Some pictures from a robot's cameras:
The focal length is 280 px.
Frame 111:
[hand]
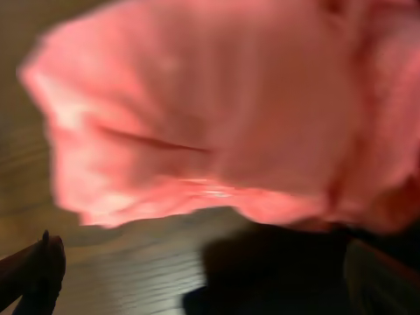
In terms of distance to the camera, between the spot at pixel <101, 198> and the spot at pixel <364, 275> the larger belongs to the spot at pixel <101, 198>.
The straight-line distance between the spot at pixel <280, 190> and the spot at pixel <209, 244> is 6.0 centimetres.
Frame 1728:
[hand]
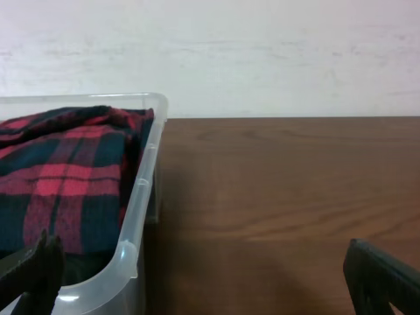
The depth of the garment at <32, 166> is 17.4 centimetres.
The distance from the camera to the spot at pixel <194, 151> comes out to 49.4 centimetres.
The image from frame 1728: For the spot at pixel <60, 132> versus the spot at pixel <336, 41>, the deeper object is the spot at pixel <336, 41>.
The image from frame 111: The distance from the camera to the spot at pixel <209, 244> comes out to 17.6 centimetres.
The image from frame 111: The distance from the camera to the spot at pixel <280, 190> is 14.6 centimetres.
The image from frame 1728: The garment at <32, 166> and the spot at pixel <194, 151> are 33.1 centimetres apart.
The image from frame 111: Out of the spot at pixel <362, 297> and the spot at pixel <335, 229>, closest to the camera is the spot at pixel <362, 297>.
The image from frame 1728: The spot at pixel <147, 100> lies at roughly 33.4 centimetres from the camera.
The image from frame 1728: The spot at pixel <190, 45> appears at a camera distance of 53.0 centimetres.
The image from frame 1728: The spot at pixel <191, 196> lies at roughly 38.9 centimetres from the camera.
